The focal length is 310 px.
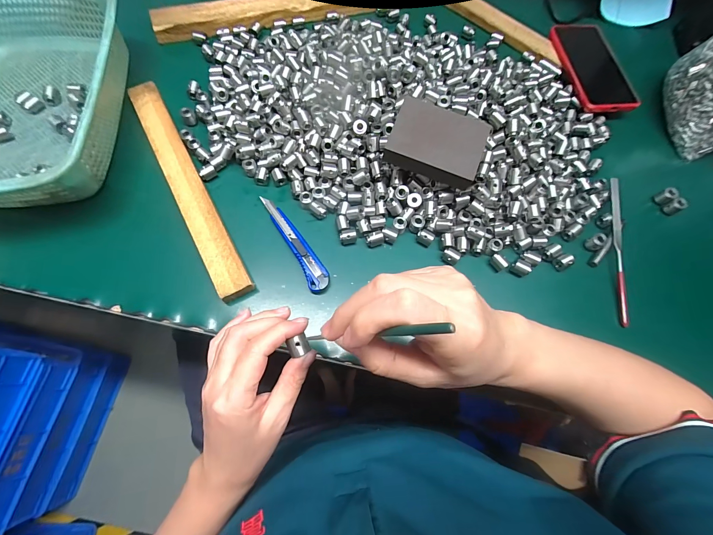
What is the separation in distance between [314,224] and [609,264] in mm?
348

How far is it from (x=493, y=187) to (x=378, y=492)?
12.44 inches

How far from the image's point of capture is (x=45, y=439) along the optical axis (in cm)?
74.9

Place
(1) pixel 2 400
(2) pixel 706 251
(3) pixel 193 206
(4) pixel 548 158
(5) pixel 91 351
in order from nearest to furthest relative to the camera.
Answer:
(3) pixel 193 206 → (4) pixel 548 158 → (2) pixel 706 251 → (1) pixel 2 400 → (5) pixel 91 351

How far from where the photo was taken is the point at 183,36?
44.8 cm

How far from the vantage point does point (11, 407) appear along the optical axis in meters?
0.653

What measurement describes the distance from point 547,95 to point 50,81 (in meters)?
0.668

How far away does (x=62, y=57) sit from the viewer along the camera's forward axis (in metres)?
0.424

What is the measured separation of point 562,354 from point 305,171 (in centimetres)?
31.8

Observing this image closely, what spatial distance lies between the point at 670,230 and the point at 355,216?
0.499 metres

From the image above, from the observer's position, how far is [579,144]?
0.414 metres

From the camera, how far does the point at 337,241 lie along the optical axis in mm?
361

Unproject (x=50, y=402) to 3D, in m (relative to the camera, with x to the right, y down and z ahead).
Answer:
(-0.728, 0.322, 0.743)

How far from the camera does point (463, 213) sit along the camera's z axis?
1.200 feet

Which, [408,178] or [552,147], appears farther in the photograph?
[552,147]

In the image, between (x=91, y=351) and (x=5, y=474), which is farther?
(x=91, y=351)

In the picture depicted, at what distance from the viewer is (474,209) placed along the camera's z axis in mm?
352

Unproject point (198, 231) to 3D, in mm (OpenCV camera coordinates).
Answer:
(-174, -40, 342)

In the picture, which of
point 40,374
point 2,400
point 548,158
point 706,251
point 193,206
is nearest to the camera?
point 193,206

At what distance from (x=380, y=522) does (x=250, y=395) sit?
0.399 feet

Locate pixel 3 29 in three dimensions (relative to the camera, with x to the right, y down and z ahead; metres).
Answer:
(-0.447, -0.302, 0.394)

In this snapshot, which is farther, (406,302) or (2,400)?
(2,400)

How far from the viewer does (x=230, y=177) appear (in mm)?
384
